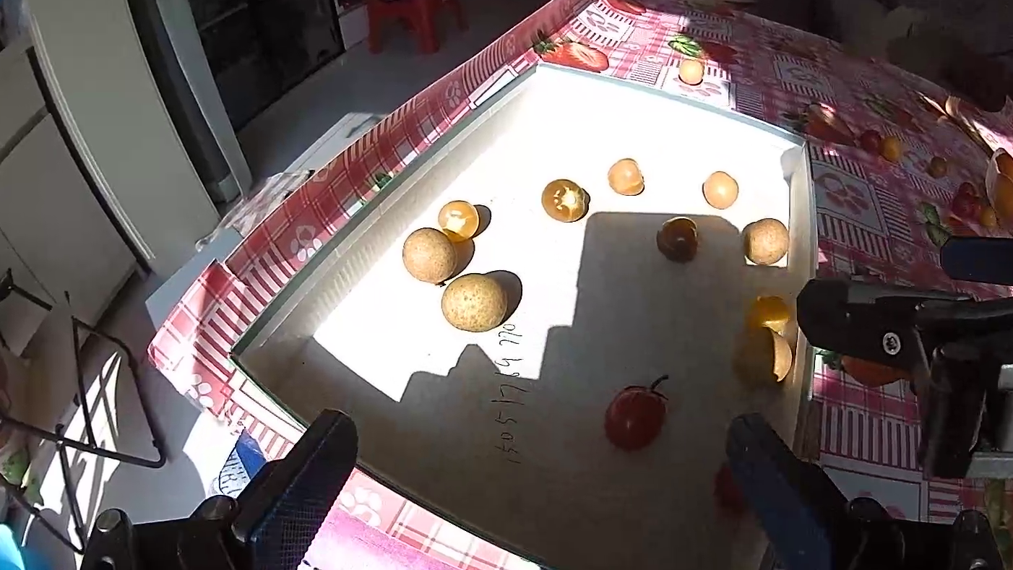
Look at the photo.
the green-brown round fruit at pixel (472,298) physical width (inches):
1.0
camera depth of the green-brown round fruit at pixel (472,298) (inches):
7.0
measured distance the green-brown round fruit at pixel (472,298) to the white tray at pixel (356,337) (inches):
2.4
